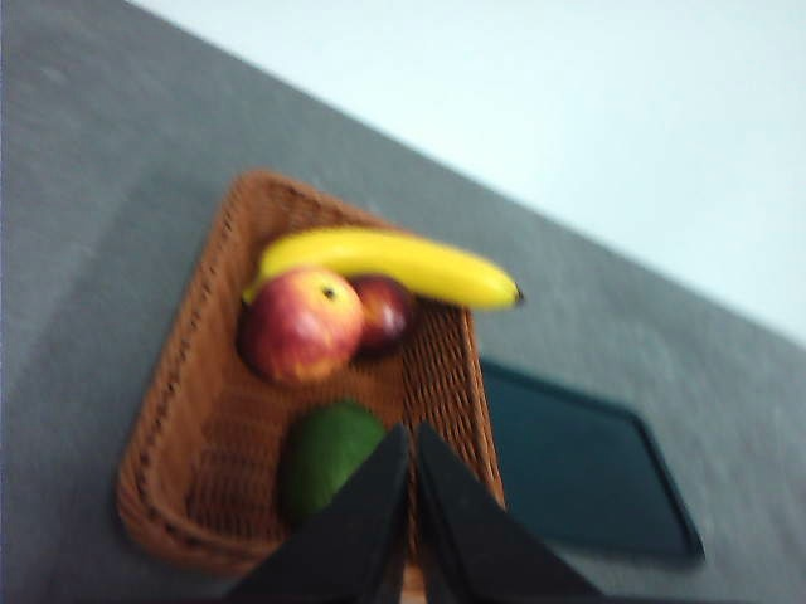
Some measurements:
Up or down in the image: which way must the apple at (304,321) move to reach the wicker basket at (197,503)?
down
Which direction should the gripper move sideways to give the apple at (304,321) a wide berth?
right
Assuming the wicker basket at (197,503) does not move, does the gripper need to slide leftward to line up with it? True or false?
true
